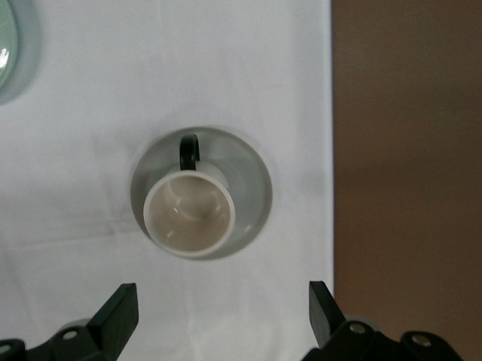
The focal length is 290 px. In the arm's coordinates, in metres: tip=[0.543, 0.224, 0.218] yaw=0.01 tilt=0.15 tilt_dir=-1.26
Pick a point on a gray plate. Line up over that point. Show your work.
Gray plate: pixel (253, 187)
Going straight down, the gripper lands at: (224, 194)
Gap right in the picture ≈ 0.037 m
Gap up in the picture ≈ -0.006 m, after correcting for the viewing angle (in raw pixels, the point is above the landing spot)
Picture right, in the arm's axes = (cos(yaw), sin(yaw)) = (cos(0.01), sin(0.01)) = (1.000, 0.010)
Picture up, in the arm's axes = (-sin(yaw), cos(yaw)) = (-0.010, 1.000)
Move = gap right * picture right + gap up * picture up = 0.037 * (1.000, 0.010) + (-0.006) * (-0.010, 1.000) = (0.037, -0.006) m
New position = tip + move = (0.543, 0.224) + (0.037, -0.006) = (0.580, 0.218) m
Distance to move = sqrt(0.037^2 + (-0.006)^2) = 0.037 m
Lined up to begin with (within 0.02 m)? 0.037 >= 0.02, so no
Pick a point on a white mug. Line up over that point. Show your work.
White mug: pixel (187, 213)
Going straight down, the gripper lands at: (224, 194)
Gap right in the picture ≈ -0.049 m
Gap up in the picture ≈ -0.040 m
Picture right, in the arm's axes = (cos(yaw), sin(yaw)) = (cos(0.01), sin(0.01)) = (1.000, 0.010)
Picture up, in the arm's axes = (-sin(yaw), cos(yaw)) = (-0.010, 1.000)
Move = gap right * picture right + gap up * picture up = -0.049 * (1.000, 0.010) + (-0.040) * (-0.010, 1.000) = (-0.049, -0.040) m
New position = tip + move = (0.543, 0.224) + (-0.049, -0.040) = (0.494, 0.184) m
Distance to move = sqrt((-0.049)^2 + (-0.040)^2) = 0.063 m
Lined up to begin with (within 0.02 m)? 0.063 >= 0.02, so no
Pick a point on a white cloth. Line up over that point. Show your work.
White cloth: pixel (165, 68)
Going straight down, the gripper lands at: (224, 194)
Gap right in the picture ≈ -0.066 m
Gap up in the picture ≈ 0.141 m
Picture right, in the arm's axes = (cos(yaw), sin(yaw)) = (cos(0.01), sin(0.01)) = (1.000, 0.010)
Picture up, in the arm's axes = (-sin(yaw), cos(yaw)) = (-0.010, 1.000)
Move = gap right * picture right + gap up * picture up = -0.066 * (1.000, 0.010) + 0.141 * (-0.010, 1.000) = (-0.067, 0.140) m
New position = tip + move = (0.543, 0.224) + (-0.067, 0.140) = (0.476, 0.364) m
Distance to move = sqrt((-0.067)^2 + 0.140^2) = 0.155 m
Lined up to begin with (within 0.02 m)? 0.155 >= 0.02, so no
